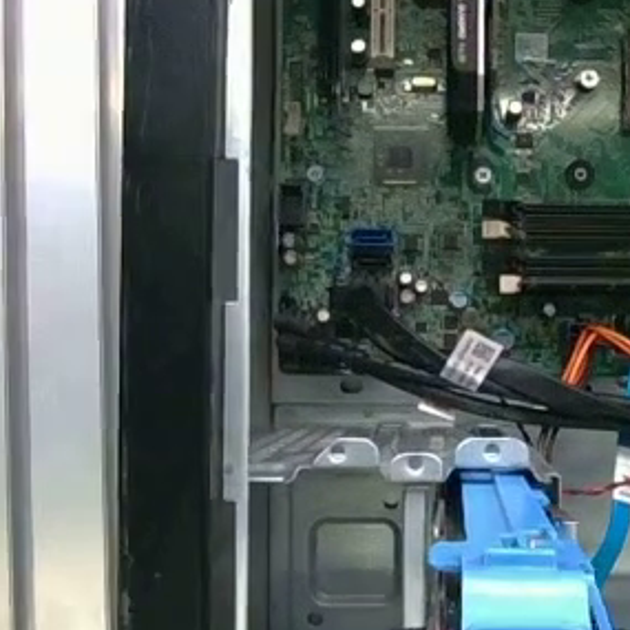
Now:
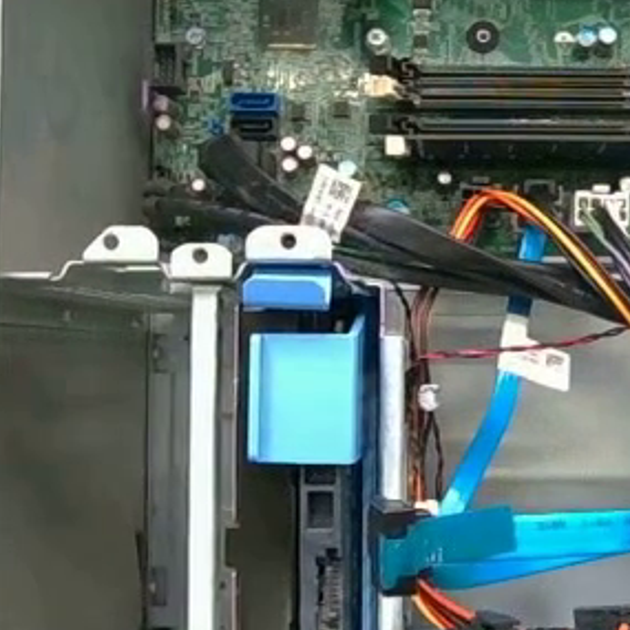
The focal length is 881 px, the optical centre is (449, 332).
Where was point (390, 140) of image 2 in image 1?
[503, 279]
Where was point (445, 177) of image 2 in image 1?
[550, 309]
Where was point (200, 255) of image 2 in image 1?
[414, 462]
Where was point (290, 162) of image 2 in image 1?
[408, 294]
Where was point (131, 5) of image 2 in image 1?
[265, 154]
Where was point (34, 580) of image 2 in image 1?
out of view
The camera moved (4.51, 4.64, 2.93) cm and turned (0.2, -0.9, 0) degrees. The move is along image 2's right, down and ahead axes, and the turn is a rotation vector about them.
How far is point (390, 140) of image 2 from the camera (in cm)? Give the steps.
In image 1: (503, 279)
Lens distortion: small
With the camera's turn undone = (503, 279) rotated by (-0.2, 0.9, 0) degrees = (517, 282)
Parallax in y = 282 − 140 = 142 px
Pixels from centre = 282 − 332 = -50 px
Depth = (focal length × move down − pixels from centre × move ahead) / parallax = (881 × 4.64 − (-50) × 2.93) / 142 = (4087.84 − (-146.5)) / 142 = 4234.34 / 142 = 29.8 cm
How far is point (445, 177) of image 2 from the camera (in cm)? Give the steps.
In image 1: (550, 309)
Lens distortion: small
With the camera's turn undone = (550, 309) rotated by (-0.2, 0.9, 0) degrees = (564, 312)
Parallax in y = 312 − 177 = 135 px
Pixels from centre = 312 − 332 = -20 px
Depth = (focal length × move down − pixels from centre × move ahead) / parallax = (881 × 4.64 − (-20) × 2.93) / 135 = (4087.84 − (-58.6)) / 135 = 4146.44 / 135 = 30.7 cm
